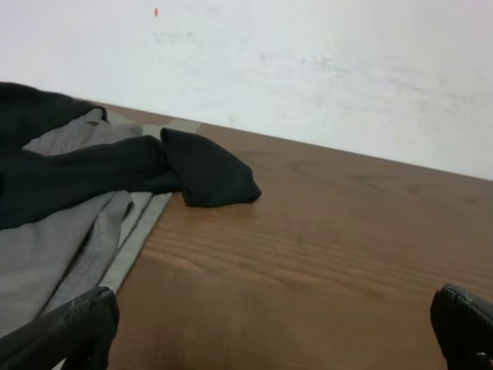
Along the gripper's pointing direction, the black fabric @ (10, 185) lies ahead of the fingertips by 19 centimeters.
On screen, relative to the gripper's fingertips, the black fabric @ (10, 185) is higher.
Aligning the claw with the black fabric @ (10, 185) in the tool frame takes 23 centimeters left and 6 centimeters down.
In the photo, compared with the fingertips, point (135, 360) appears lower.
